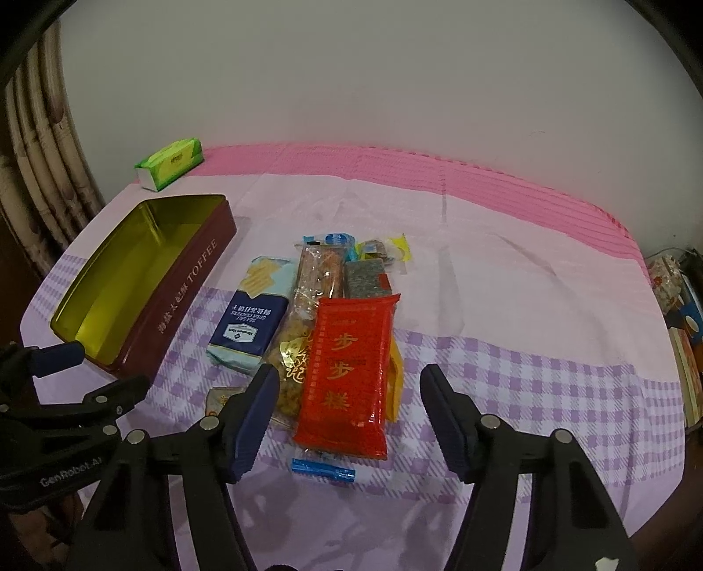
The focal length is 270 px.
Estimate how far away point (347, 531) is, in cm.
12.5
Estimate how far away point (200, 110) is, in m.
0.396
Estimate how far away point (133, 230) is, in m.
0.268
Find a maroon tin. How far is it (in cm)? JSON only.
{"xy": [175, 280], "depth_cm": 20.9}
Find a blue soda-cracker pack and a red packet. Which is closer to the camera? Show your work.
Blue soda-cracker pack: pixel (245, 329), depth ≈ 21.1 cm
Red packet: pixel (346, 374), depth ≈ 16.5 cm
Compare the depths: 16.5 < 21.1
Answer: red packet
